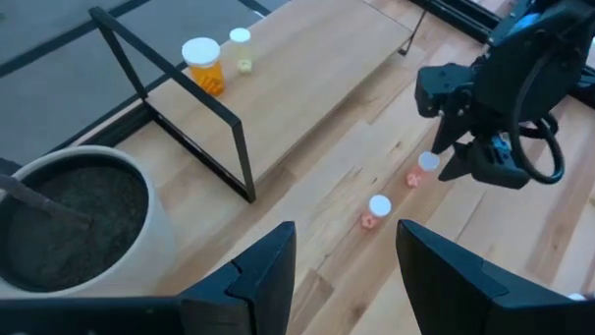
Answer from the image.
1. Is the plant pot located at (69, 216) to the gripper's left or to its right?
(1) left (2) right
1
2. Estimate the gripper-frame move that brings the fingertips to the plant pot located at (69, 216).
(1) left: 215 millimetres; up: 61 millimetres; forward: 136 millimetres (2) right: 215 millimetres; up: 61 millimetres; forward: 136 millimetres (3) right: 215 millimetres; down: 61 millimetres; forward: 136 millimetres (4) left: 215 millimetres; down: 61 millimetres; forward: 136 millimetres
4
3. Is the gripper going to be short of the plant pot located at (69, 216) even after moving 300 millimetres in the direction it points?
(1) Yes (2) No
2
